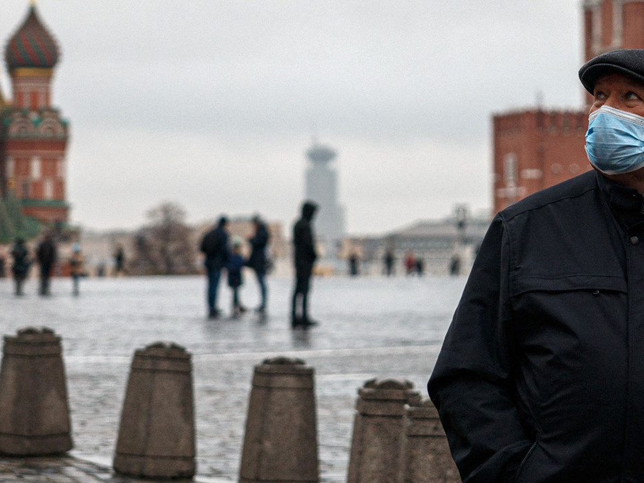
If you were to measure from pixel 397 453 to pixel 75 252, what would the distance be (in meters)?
44.2

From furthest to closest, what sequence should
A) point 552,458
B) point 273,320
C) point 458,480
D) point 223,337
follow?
point 273,320
point 223,337
point 458,480
point 552,458

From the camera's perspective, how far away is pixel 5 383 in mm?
10326

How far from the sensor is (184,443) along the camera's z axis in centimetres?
954

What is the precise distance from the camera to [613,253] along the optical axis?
3.22 metres

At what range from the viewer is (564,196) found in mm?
3314

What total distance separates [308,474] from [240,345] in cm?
1181

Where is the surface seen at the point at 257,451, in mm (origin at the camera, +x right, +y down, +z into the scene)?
(-278, 907, 8952)

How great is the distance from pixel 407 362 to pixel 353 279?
41.2 metres

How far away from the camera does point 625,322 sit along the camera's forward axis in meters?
3.17

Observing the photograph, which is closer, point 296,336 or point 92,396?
point 92,396

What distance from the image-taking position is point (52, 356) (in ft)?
34.1

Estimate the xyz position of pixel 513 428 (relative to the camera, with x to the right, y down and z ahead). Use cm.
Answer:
(30, 29, 322)

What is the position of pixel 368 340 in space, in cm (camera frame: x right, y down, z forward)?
(50, 106, 2206)

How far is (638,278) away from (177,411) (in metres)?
6.54

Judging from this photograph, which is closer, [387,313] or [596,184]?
[596,184]

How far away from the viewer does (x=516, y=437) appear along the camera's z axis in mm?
3215

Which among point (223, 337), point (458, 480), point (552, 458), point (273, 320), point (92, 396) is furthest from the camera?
point (273, 320)

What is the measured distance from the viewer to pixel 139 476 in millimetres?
9504

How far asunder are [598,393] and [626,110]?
0.48 meters

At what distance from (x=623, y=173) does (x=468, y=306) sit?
0.33 metres

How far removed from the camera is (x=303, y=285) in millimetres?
23973

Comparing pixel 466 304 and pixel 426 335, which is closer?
pixel 466 304
